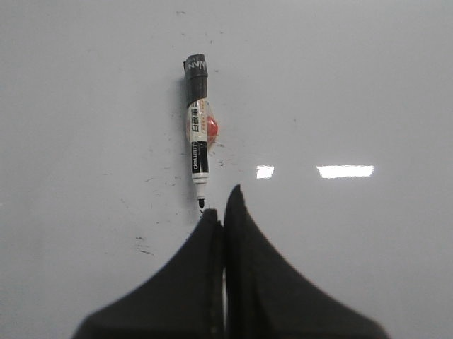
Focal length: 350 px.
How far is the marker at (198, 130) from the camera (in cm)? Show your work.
True span ≈ 1.9 cm
Edge pixels: (187, 131), (207, 130)
Span in pixels = √((207 - 187)² + (131 - 130)²) = 20 px
Distance = focal length · true span / span in pixels = 350 · 1.9 / 20 = 33.2 cm
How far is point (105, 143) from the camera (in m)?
0.335
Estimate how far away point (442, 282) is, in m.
0.311
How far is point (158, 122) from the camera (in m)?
0.337
